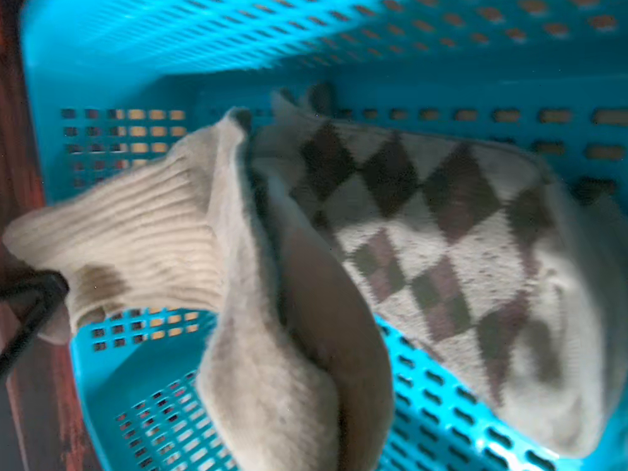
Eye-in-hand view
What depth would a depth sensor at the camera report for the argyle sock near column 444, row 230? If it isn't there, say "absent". 141 millimetres
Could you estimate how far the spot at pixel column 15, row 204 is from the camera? 482 millimetres
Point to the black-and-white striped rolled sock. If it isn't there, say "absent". absent
